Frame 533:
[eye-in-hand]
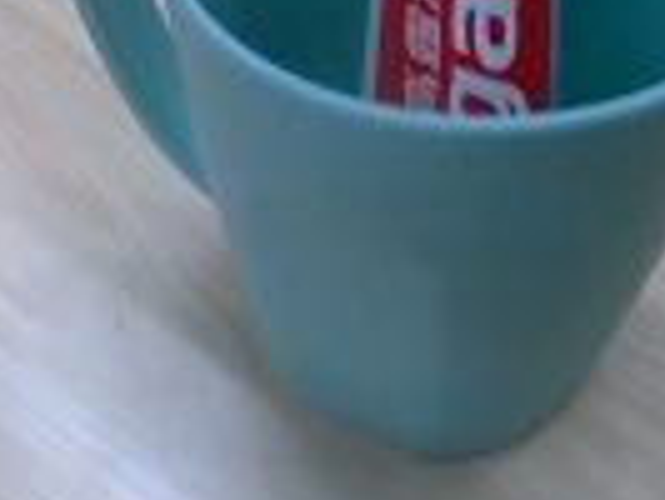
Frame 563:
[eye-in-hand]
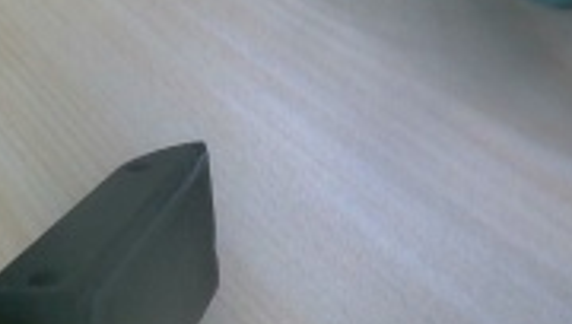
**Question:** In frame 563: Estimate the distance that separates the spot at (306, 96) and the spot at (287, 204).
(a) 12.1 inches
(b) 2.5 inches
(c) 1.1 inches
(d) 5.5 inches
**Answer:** (c) 1.1 inches

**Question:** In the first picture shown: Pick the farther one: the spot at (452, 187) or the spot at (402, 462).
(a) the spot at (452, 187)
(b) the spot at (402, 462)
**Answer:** (b) the spot at (402, 462)

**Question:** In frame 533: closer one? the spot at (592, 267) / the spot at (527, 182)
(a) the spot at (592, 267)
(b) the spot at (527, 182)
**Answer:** (b) the spot at (527, 182)

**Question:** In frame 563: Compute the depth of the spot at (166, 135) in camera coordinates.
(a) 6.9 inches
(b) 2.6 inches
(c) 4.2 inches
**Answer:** (a) 6.9 inches

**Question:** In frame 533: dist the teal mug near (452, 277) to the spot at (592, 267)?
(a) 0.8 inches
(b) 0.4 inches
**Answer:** (a) 0.8 inches

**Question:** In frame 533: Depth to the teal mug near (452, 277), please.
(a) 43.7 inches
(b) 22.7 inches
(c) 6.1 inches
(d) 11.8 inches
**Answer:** (c) 6.1 inches

